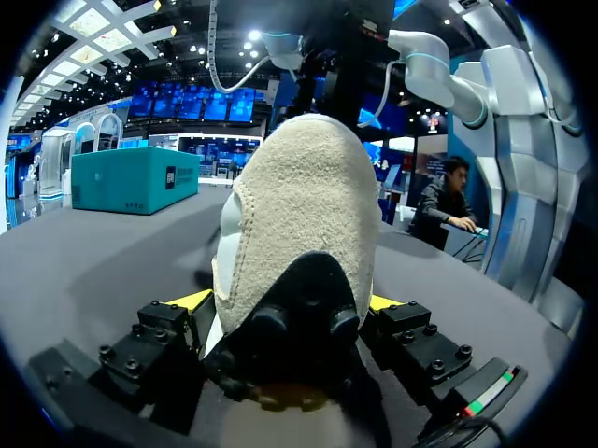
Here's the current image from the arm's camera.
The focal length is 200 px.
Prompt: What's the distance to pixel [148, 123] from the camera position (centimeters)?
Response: 430.7 centimeters

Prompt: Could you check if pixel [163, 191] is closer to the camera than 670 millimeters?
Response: yes

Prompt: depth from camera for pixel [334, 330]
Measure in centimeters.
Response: 5.0 centimeters

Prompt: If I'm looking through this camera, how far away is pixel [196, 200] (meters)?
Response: 0.544 meters

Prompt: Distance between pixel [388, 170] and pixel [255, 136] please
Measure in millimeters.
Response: 3980 millimeters

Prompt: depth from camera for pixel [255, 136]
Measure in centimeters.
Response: 515.8 centimeters

